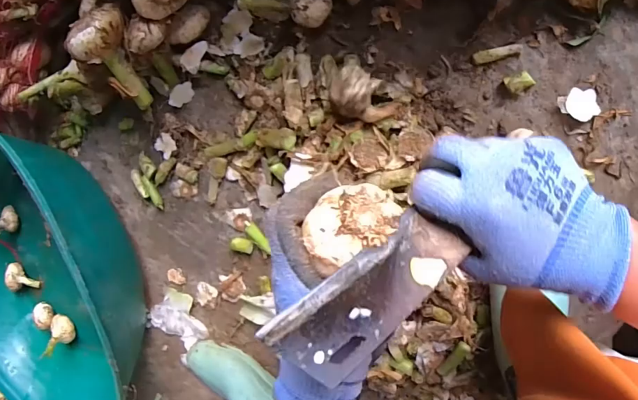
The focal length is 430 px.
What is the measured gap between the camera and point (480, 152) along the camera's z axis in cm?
22.6

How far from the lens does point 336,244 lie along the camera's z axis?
0.761 ft

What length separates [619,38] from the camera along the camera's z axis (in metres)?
0.360

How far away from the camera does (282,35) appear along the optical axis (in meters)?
0.467

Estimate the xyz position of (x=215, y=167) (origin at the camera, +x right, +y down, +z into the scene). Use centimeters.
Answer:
(-12.8, -4.2, 51.7)

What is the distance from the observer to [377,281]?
0.707ft

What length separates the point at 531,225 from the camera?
8.07 inches

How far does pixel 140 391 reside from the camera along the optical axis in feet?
2.273

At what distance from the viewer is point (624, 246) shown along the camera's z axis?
19.8cm

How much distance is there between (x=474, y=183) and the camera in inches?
8.51

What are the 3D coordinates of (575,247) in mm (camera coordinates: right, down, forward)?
(141, 23, 206)
